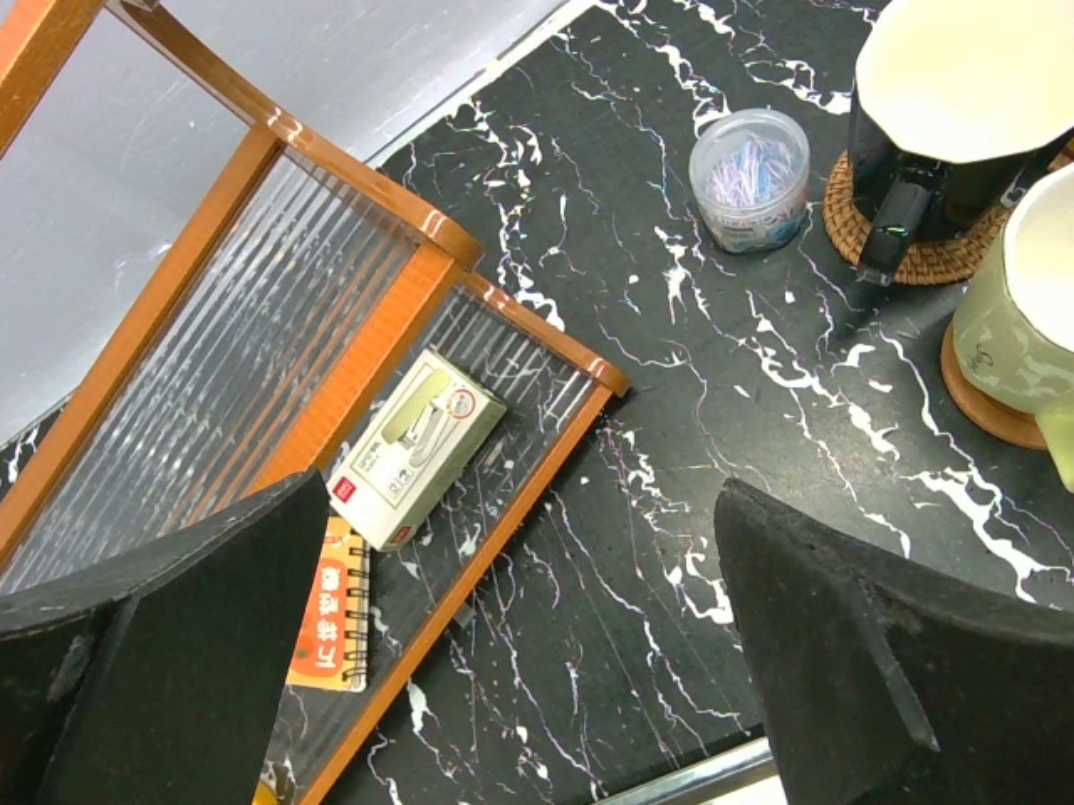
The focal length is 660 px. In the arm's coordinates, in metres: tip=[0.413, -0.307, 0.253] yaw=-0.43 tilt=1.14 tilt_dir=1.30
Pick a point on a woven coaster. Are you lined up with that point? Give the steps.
Woven coaster: at (930, 264)
Where the gripper would land if it went straight down: (664, 539)
Error right in the image ≈ 0.146 m
Error up in the image ≈ 0.138 m
Image right, in the arm's axes = (cos(yaw), sin(yaw)) = (cos(-0.43), sin(-0.43)) = (0.909, -0.417)
Image up, in the arm's axes = (-sin(yaw), cos(yaw)) = (0.417, 0.909)
Move = error right × image right + error up × image up = 0.146 × (0.909, -0.417) + 0.138 × (0.417, 0.909) = (0.190, 0.065) m
New position = tip + move = (0.413, -0.307) + (0.190, 0.065) = (0.603, -0.242) m
Distance to move = √(0.190² + 0.065²) = 0.201 m
Lined up (within 0.02 m)? 0.201 ≥ 0.02, so no
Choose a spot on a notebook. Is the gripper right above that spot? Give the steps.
Notebook: at (329, 658)
Where the gripper would land if it went straight down: (664, 539)
Error right in the image ≈ -0.205 m
Error up in the image ≈ -0.071 m
Image right, in the arm's axes = (cos(yaw), sin(yaw)) = (cos(-0.43), sin(-0.43)) = (0.909, -0.417)
Image up, in the arm's axes = (-sin(yaw), cos(yaw)) = (0.417, 0.909)
Move = error right × image right + error up × image up = -0.205 × (0.909, -0.417) + (-0.071) × (0.417, 0.909) = (-0.216, 0.021) m
New position = tip + move = (0.413, -0.307) + (-0.216, 0.021) = (0.197, -0.286) m
Distance to move = √((-0.216)² + 0.021²) = 0.217 m
Lined up (within 0.02 m)? 0.217 ≥ 0.02, so no
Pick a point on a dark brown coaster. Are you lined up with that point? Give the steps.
Dark brown coaster: at (1012, 426)
Where the gripper would land if it went straight down: (664, 539)
Error right in the image ≈ 0.169 m
Error up in the image ≈ 0.051 m
Image right, in the arm's axes = (cos(yaw), sin(yaw)) = (cos(-0.43), sin(-0.43)) = (0.909, -0.417)
Image up, in the arm's axes = (-sin(yaw), cos(yaw)) = (0.417, 0.909)
Move = error right × image right + error up × image up = 0.169 × (0.909, -0.417) + 0.051 × (0.417, 0.909) = (0.175, -0.024) m
New position = tip + move = (0.413, -0.307) + (0.175, -0.024) = (0.588, -0.331) m
Distance to move = √(0.175² + (-0.024)²) = 0.177 m
Lined up (within 0.02 m)? 0.177 ≥ 0.02, so no
